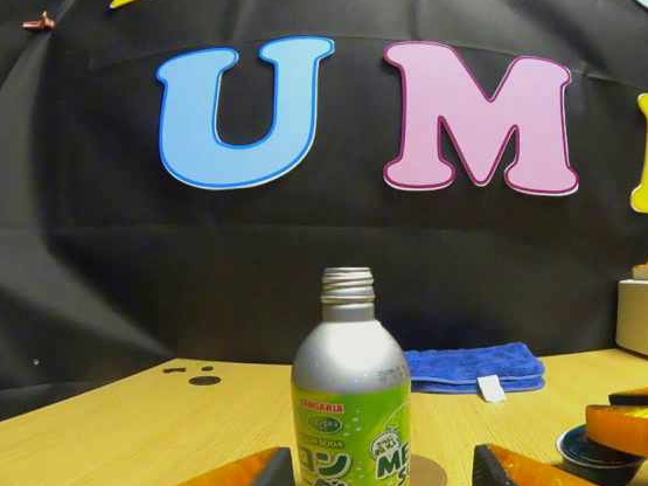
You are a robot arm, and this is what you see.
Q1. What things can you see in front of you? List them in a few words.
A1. Bottle, blue cloth, small dark dish, wooden table, wall letters

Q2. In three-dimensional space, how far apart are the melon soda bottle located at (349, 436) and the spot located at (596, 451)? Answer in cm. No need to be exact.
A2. 18

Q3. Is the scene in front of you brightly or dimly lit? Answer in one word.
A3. Brightly

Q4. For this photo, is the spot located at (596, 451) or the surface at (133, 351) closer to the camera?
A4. spot located at (596, 451)

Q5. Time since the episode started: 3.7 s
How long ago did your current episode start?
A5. The episode started 3.7 s ago.

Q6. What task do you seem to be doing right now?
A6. I seem to be reaching to grasp the open metal bottle between my gripper fingers.

